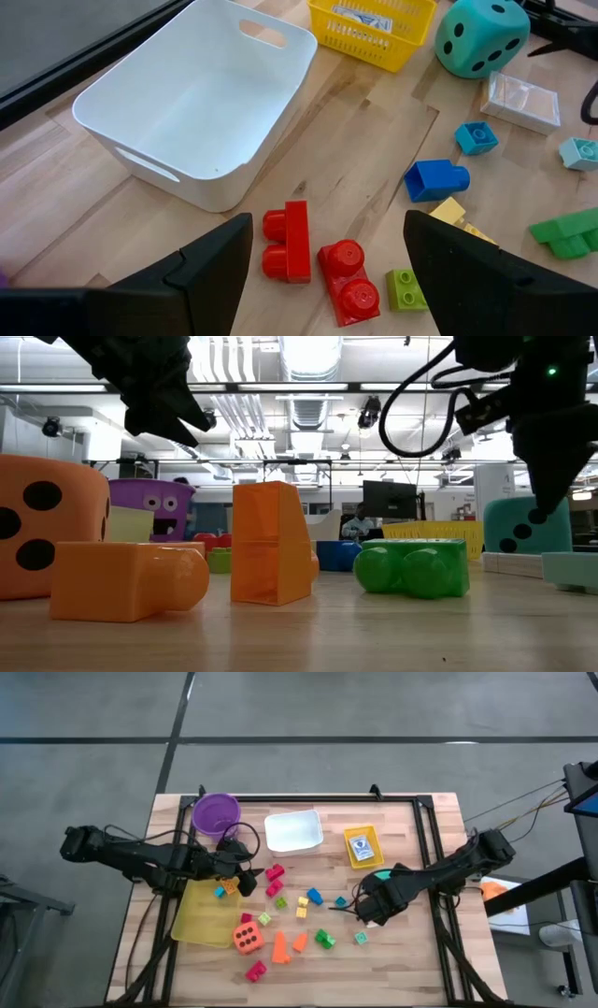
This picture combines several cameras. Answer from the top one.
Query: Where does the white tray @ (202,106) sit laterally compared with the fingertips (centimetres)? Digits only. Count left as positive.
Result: +12.3
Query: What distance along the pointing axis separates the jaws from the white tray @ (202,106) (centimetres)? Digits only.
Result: 24.7
